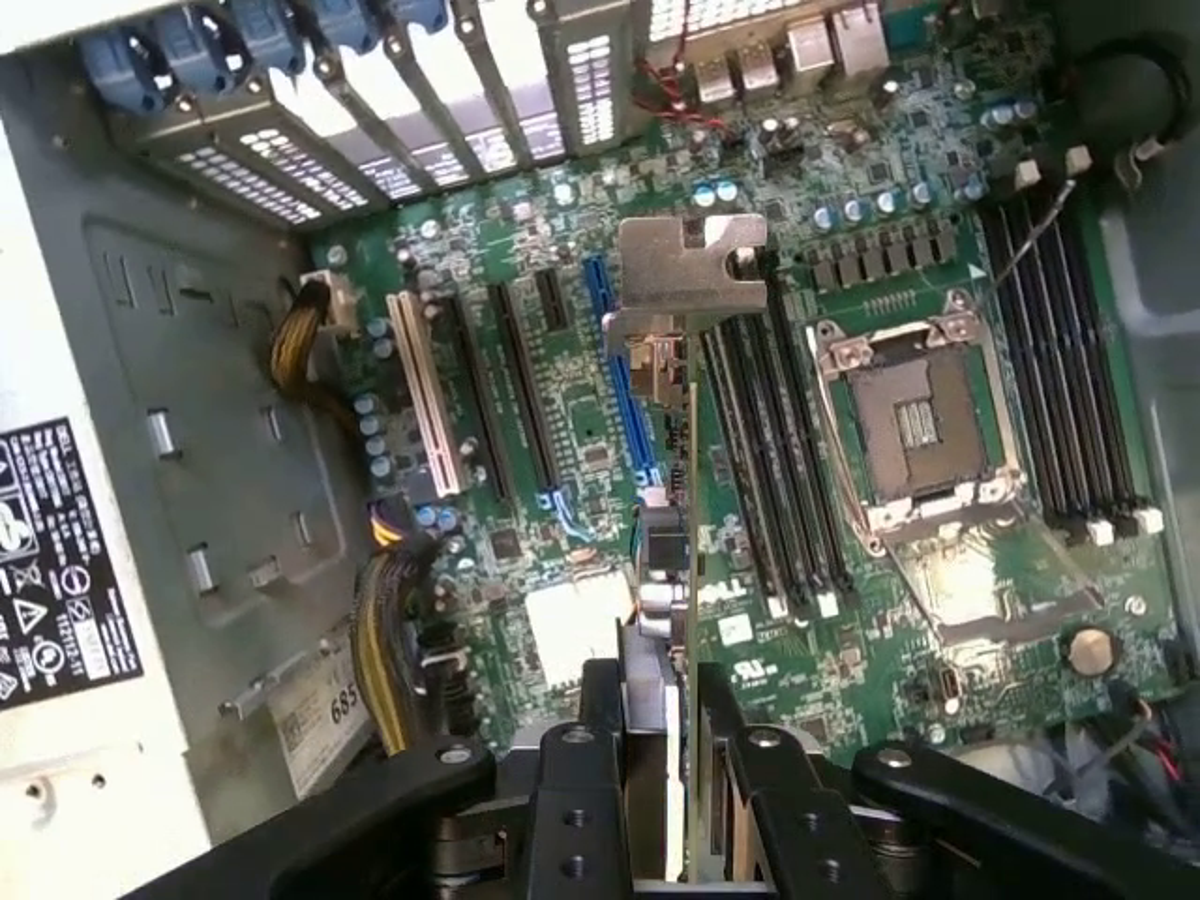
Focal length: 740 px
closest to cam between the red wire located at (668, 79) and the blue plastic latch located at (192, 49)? The blue plastic latch.
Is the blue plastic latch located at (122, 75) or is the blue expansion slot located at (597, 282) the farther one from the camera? The blue expansion slot.
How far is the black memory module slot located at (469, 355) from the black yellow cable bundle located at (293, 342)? 7.7 centimetres.
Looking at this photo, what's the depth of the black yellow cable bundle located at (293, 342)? 24.9 centimetres.
